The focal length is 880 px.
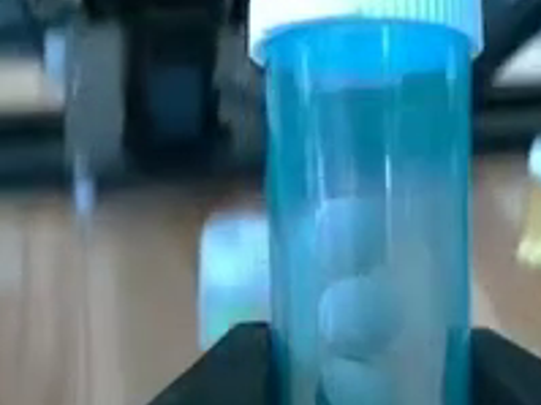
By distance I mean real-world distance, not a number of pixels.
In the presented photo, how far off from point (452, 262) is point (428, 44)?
23 mm

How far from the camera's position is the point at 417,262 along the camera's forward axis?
3.59 inches

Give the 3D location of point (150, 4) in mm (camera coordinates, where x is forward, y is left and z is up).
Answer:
(458, 61, 102)

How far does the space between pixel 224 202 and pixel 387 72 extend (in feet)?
1.30

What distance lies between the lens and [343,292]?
91 millimetres

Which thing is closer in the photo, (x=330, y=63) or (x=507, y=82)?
(x=330, y=63)

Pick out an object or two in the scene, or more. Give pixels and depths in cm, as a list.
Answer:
- pale blue bottle (365, 265): 9.1 cm

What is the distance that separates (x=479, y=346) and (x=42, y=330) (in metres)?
0.32

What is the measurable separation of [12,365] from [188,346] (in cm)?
7.3

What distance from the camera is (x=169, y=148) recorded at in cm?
49.3

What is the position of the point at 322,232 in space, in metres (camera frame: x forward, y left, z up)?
(0.092, -0.005, -0.003)

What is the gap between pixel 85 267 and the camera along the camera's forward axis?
1.407 ft

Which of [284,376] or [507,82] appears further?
[507,82]

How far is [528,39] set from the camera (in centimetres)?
50.2

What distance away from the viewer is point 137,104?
0.49 meters

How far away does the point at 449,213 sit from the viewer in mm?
93

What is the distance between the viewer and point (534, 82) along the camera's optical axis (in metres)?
0.59
